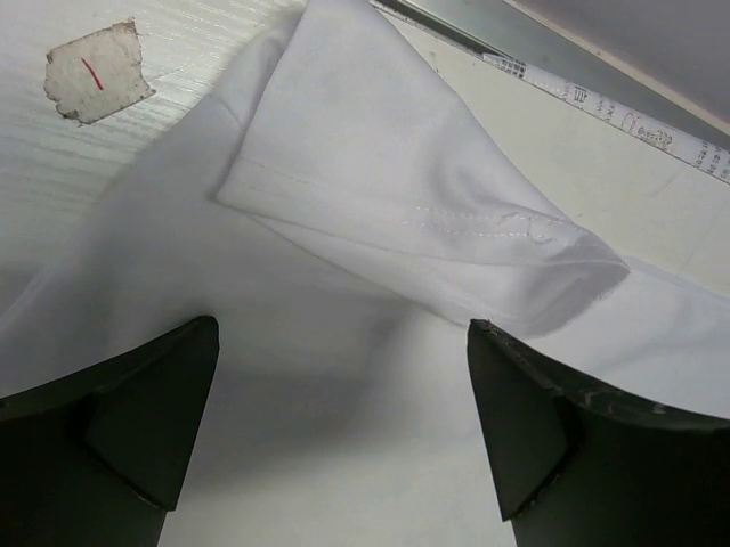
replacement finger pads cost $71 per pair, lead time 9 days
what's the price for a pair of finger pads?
$71
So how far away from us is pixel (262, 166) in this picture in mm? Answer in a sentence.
Pixel (262, 166) sits 148 millimeters from the camera.
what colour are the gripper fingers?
black
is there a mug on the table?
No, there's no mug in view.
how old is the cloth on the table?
can't tell from the photo
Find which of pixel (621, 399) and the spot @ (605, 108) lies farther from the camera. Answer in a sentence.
Comparing the spot @ (605, 108) and pixel (621, 399), the more distant object is the spot @ (605, 108).
